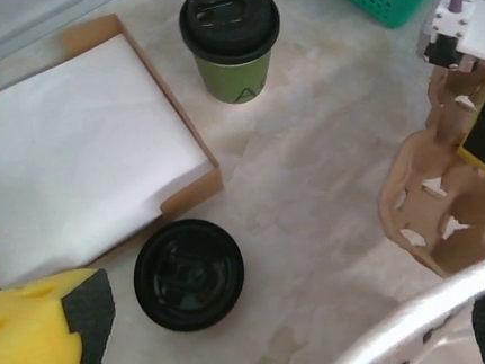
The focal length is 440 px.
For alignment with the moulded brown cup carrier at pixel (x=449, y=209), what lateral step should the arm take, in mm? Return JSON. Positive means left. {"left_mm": -127}
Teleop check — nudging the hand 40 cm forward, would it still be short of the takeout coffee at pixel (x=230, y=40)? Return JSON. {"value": false}
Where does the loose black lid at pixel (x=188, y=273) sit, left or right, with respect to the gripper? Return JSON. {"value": "left"}
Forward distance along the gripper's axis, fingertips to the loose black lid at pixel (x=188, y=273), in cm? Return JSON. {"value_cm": 22}
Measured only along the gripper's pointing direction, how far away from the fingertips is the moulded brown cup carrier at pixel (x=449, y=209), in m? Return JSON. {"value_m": 0.23}
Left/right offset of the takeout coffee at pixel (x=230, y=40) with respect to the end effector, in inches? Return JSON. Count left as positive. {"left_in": 2}
